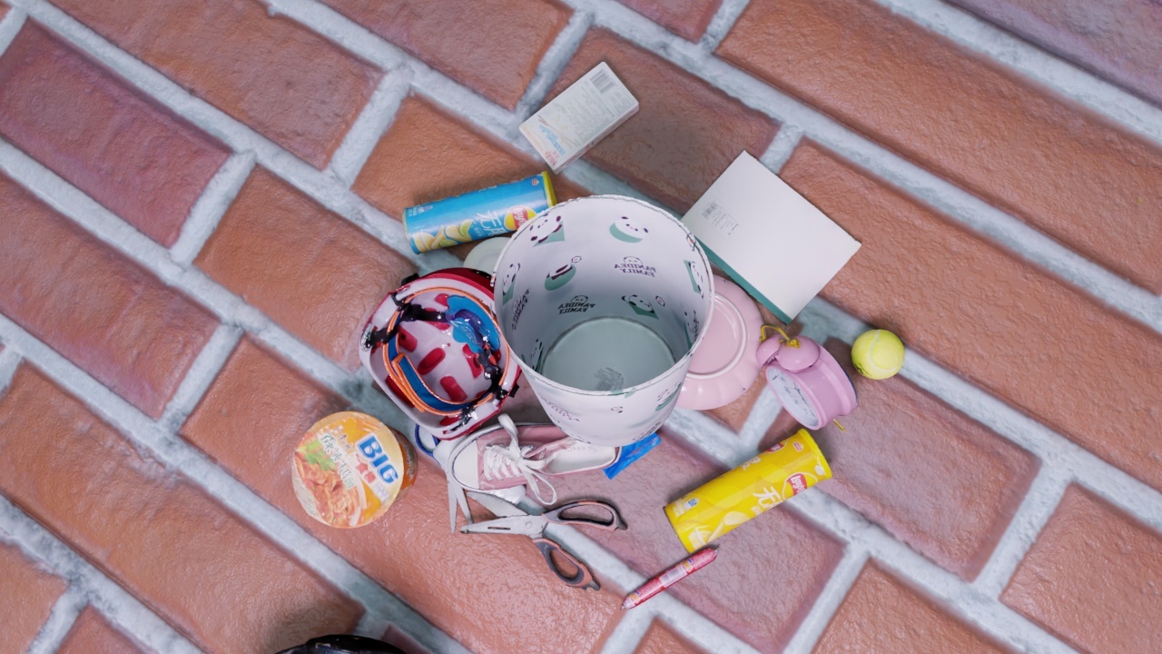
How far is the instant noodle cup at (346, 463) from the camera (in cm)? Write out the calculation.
Opposite edges: (291, 468), (416, 467)
Actual span ≈ 16.9 cm
Span in the image = √((416 - 291)² + (468 - 467)²) = 125 px
Focal length ≈ 830 px
Distance = focal length × actual span / span in the image = 830 × 16.9 / 125 = 112.2 cm
